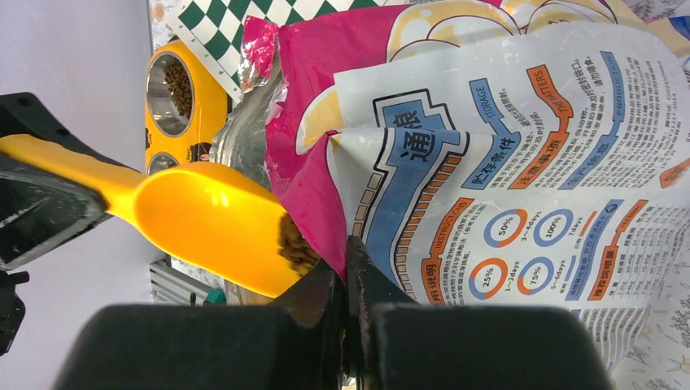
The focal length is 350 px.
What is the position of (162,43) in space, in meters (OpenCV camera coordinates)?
(-0.344, -0.288, 0.644)

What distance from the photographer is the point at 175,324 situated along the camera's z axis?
0.107 feet

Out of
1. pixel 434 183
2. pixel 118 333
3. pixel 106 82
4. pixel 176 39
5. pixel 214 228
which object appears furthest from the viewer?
pixel 106 82

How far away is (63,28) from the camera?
2.025ft

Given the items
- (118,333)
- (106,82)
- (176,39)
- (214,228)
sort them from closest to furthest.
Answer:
(118,333), (214,228), (176,39), (106,82)

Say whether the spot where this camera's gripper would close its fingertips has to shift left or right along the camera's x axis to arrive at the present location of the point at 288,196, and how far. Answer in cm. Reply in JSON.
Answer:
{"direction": "left", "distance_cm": 2.0}

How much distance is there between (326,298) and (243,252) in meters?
0.112

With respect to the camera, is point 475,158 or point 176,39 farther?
point 176,39

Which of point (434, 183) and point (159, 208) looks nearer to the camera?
point (434, 183)

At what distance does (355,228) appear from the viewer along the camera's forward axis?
0.507 ft

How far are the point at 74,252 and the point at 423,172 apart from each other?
0.803 metres

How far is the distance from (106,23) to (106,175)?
66.0cm

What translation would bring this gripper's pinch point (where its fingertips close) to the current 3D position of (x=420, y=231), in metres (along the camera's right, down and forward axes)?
(0.036, -0.003, 0.023)

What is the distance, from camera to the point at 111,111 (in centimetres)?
70.4

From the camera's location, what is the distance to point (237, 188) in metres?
0.175

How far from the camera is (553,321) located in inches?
1.30

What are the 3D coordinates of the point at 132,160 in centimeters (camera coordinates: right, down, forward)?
(-46.9, -8.4, 75.7)

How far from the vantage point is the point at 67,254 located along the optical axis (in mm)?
687

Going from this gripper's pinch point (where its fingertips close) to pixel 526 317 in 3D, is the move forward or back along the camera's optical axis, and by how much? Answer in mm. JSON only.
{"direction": "back", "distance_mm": 116}

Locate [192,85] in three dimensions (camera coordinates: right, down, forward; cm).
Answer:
(-24.7, -18.0, 55.3)

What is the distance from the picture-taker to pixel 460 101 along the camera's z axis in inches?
6.50

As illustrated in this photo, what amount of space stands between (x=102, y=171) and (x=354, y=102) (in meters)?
0.153

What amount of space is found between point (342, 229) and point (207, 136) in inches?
20.61

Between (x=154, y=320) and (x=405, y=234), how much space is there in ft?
0.474

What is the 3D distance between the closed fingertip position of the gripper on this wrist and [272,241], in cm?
4.6

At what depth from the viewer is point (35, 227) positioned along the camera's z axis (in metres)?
0.209
